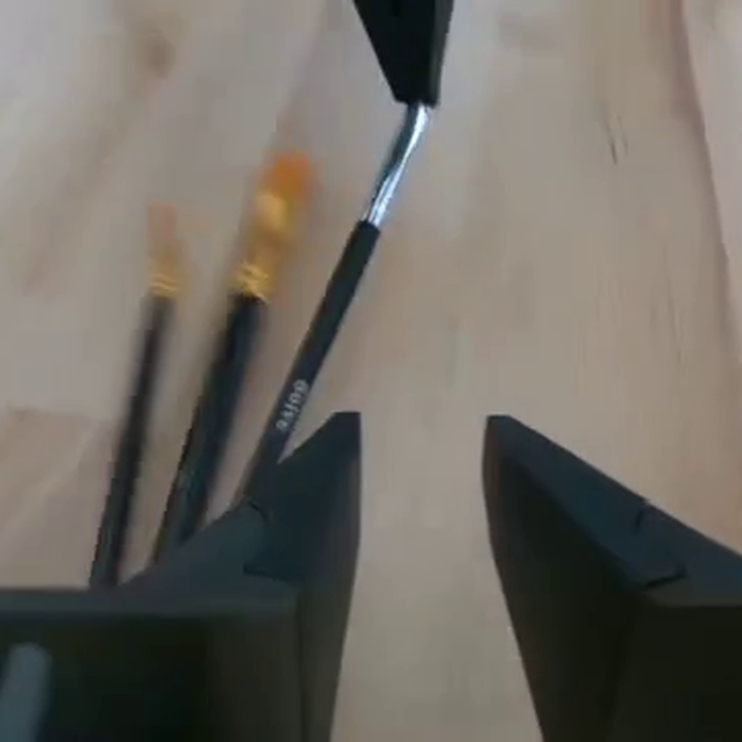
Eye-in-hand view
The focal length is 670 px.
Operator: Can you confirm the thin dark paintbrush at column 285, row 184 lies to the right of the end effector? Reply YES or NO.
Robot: NO
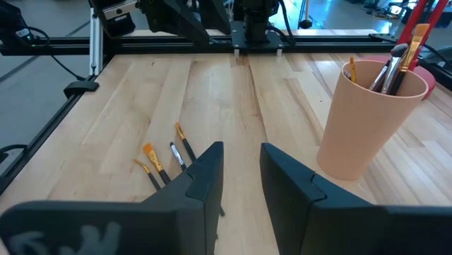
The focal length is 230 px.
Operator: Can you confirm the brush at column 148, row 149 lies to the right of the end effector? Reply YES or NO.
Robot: NO
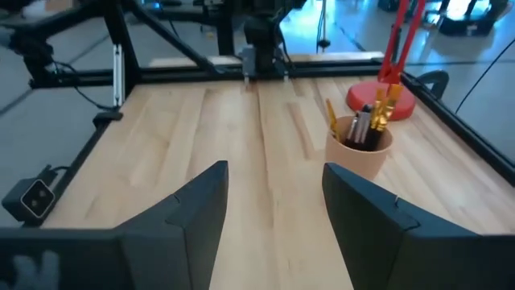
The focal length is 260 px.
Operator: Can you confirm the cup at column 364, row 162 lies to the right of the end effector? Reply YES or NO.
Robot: YES
